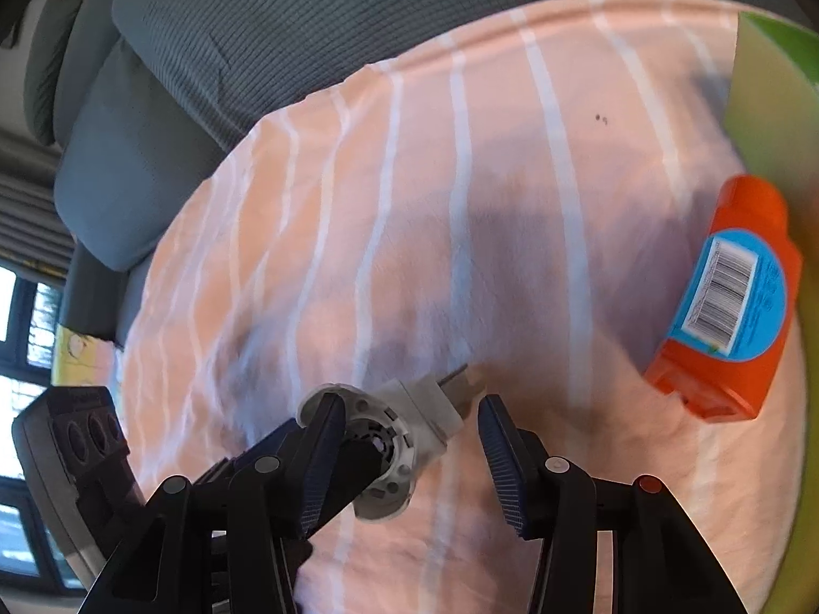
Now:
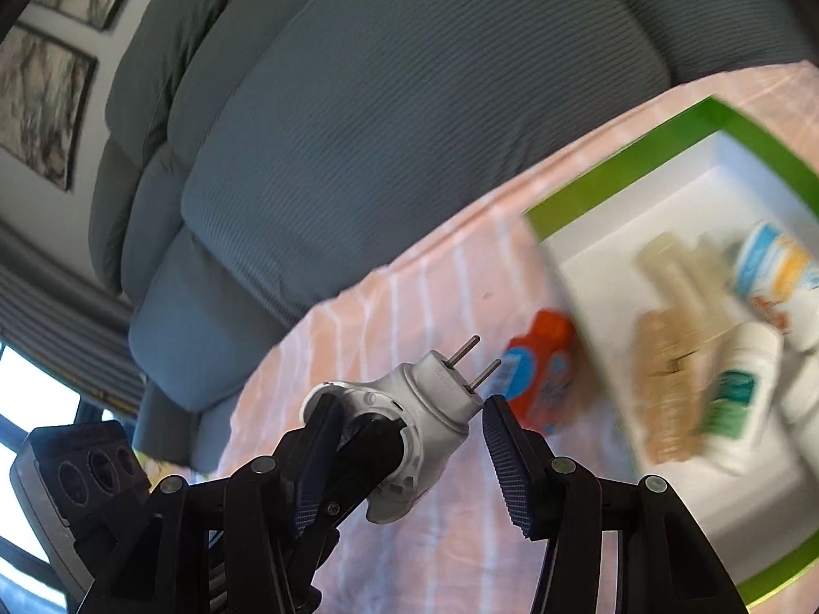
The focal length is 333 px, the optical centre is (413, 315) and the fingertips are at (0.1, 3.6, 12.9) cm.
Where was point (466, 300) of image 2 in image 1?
[552, 114]
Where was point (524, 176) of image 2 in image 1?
out of view
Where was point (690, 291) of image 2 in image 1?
out of view
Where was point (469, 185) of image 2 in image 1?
out of view
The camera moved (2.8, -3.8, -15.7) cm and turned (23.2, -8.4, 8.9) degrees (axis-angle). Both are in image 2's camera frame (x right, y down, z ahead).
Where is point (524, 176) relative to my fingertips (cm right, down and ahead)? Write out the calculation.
Same point in image 1: out of view, so can't triangulate
Estimated depth ≈ 29.6 cm
Right of the camera ≈ 11.0 cm
Down from the camera ≈ -13.7 cm
Offset = (right, down, depth) - fingertips = (11.0, -13.7, 29.6) - (0.1, 3.6, 12.9) = (10.9, -17.3, 16.7) cm
Would the fingertips close on that exact spot? no
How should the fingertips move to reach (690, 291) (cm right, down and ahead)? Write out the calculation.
Same point in image 1: out of view, so can't triangulate
Estimated depth ≈ 15.5 cm
Right of the camera ≈ 17.4 cm
Down from the camera ≈ -1.5 cm
Offset = (right, down, depth) - fingertips = (17.4, -1.5, 15.5) - (0.1, 3.6, 12.9) = (17.3, -5.1, 2.6) cm
Would the fingertips close on that exact spot? no
